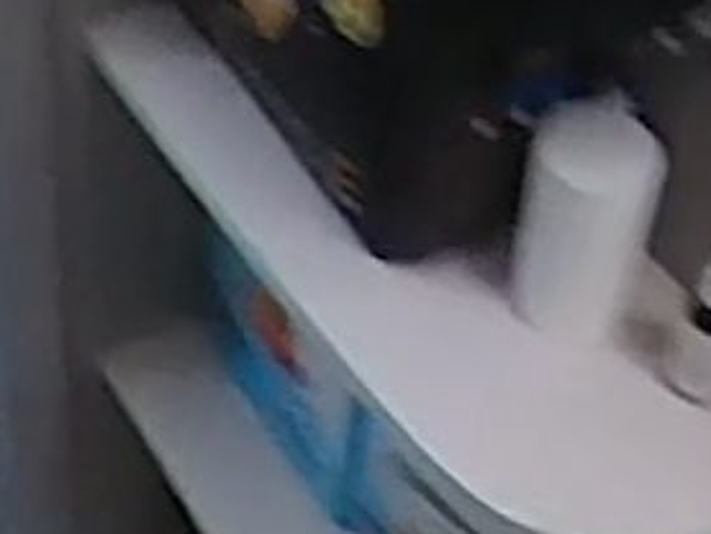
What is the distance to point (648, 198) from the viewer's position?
0.877 meters

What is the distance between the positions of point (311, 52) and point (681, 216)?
8.88 inches

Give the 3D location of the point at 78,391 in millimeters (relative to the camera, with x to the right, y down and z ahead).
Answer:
(-241, 108, 1391)

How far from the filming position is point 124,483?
1.470 metres

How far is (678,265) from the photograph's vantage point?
92.8 cm

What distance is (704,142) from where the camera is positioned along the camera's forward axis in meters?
0.849

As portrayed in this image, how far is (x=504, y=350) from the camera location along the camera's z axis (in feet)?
3.071

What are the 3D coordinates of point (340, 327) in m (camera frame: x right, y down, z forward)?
(-0.009, 0.035, 0.926)

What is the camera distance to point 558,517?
0.857 meters

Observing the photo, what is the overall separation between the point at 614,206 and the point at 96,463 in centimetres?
73.0

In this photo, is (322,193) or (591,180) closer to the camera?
(591,180)

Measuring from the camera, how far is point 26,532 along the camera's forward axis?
1484 millimetres

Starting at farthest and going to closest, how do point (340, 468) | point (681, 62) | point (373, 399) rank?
point (340, 468), point (373, 399), point (681, 62)

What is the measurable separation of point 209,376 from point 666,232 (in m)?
0.524

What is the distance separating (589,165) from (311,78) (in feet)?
0.570

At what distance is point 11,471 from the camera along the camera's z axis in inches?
56.44

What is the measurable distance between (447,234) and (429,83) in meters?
0.132

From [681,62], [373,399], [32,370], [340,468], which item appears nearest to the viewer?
[681,62]

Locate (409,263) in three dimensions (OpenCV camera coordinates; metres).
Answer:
(0.032, -0.003, 0.968)

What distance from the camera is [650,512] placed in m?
0.860

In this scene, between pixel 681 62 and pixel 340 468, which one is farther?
pixel 340 468

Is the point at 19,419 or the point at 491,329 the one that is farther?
the point at 19,419
